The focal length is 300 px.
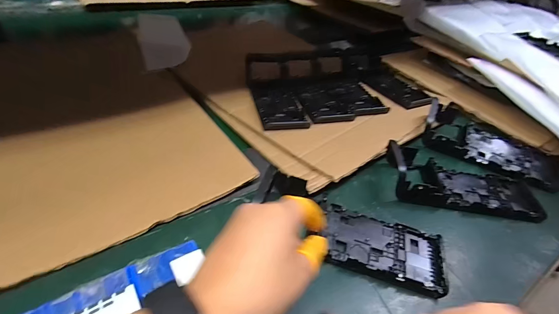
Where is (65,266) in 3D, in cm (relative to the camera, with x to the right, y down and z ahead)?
(-20.7, 10.7, 29.2)

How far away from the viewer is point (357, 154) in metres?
0.43

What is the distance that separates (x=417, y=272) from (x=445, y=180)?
17.5cm

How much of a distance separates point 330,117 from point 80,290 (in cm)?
40.2

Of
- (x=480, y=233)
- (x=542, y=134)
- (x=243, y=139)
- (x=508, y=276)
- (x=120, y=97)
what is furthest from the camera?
(x=120, y=97)

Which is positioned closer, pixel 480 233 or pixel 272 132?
pixel 480 233

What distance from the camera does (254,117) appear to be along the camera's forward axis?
50.2 centimetres

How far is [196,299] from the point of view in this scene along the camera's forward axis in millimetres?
162

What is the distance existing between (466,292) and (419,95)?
0.40 metres

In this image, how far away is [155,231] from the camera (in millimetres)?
331

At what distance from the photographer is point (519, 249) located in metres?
0.37

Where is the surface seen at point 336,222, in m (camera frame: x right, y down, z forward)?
(0.068, 0.078, 0.358)

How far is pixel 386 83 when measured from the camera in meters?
0.64

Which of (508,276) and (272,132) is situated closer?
(508,276)

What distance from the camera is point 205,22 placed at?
123.5 cm

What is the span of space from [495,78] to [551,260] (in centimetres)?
33.1

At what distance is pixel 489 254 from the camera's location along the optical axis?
0.36 metres

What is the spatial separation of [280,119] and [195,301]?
360 millimetres

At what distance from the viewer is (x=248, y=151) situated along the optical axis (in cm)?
45.5

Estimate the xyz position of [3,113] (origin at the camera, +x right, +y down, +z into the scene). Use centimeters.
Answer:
(-45.5, -7.2, 49.8)

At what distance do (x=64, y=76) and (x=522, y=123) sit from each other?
91.3cm

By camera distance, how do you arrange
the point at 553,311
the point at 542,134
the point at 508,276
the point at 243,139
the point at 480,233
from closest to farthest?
1. the point at 508,276
2. the point at 480,233
3. the point at 243,139
4. the point at 542,134
5. the point at 553,311
